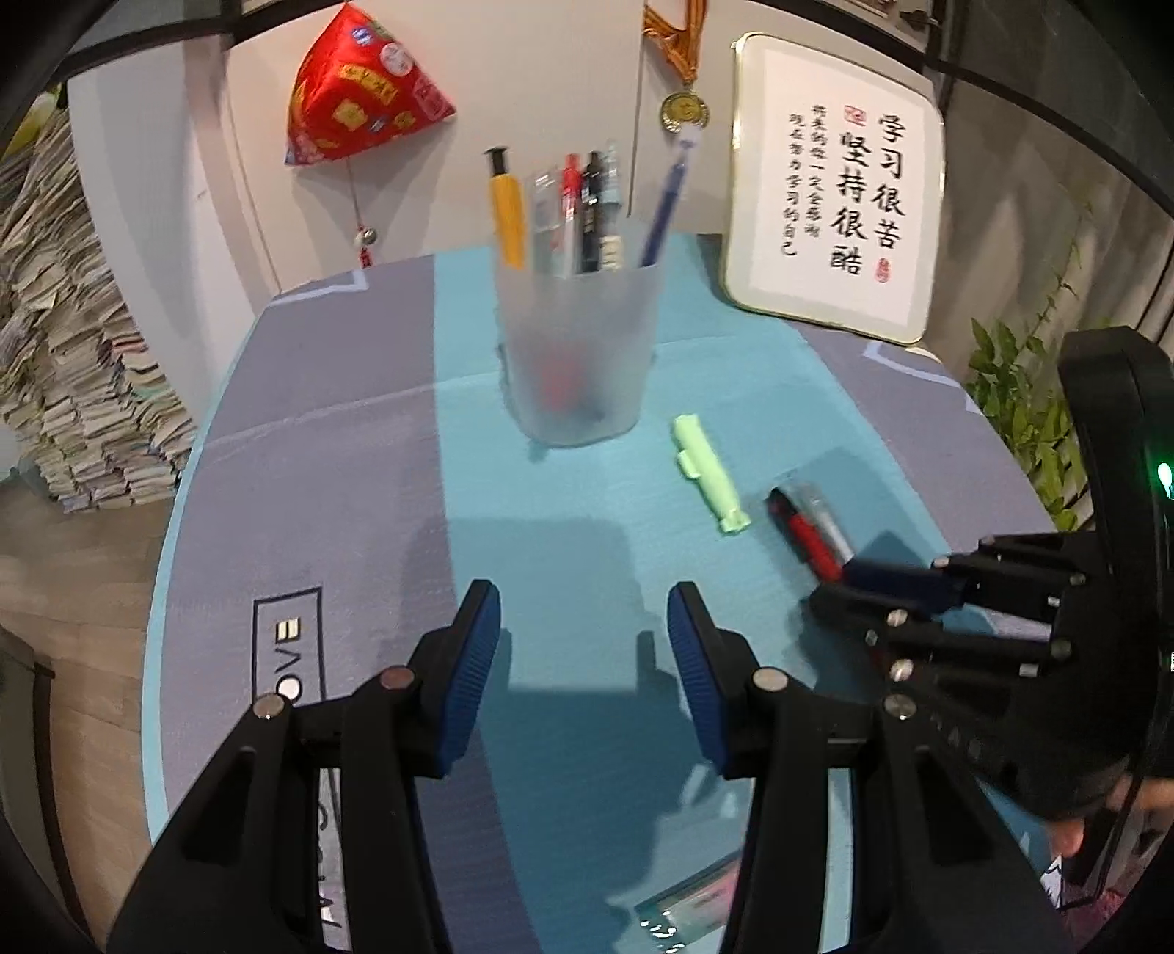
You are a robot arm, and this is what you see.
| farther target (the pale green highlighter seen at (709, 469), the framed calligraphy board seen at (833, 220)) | the framed calligraphy board |
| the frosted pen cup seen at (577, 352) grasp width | 0.066 metres |
